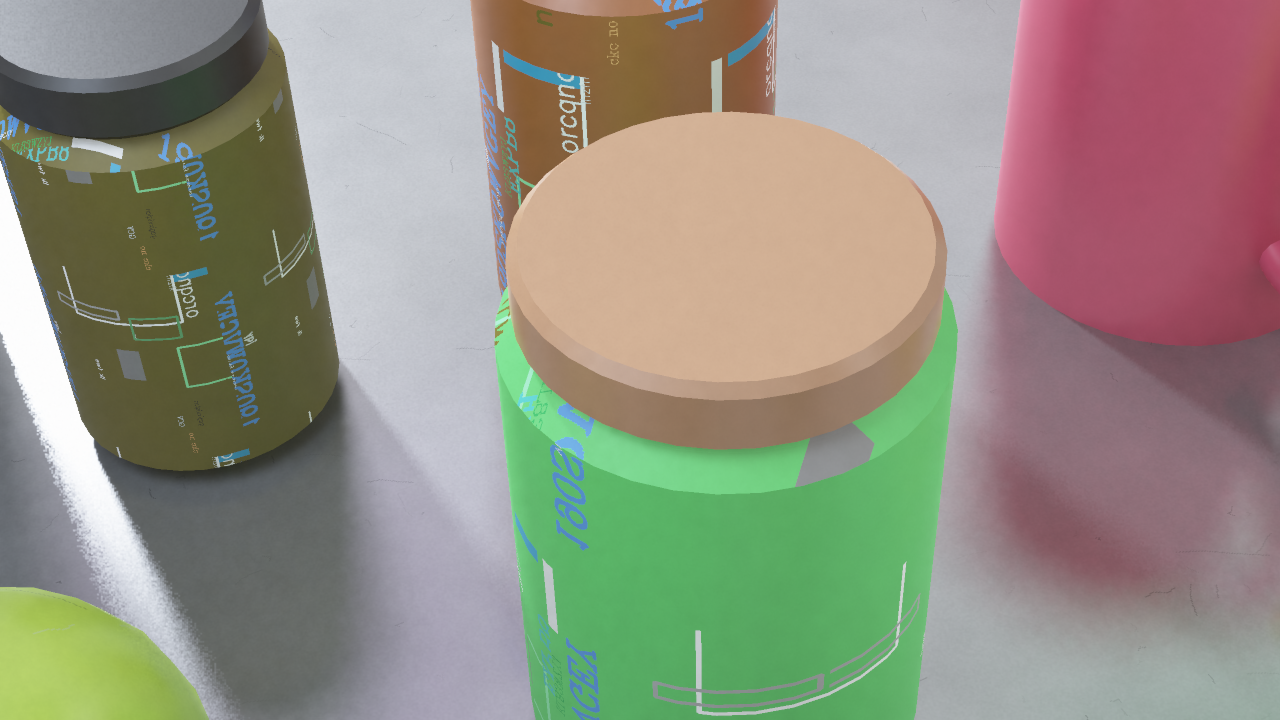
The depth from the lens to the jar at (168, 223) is 41.6 centimetres.
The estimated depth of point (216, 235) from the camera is 42.3 centimetres.
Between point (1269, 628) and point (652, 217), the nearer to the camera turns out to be point (652, 217).
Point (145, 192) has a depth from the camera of 40.9 centimetres.
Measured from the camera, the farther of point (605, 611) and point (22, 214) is point (22, 214).
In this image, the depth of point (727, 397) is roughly 30.9 centimetres.
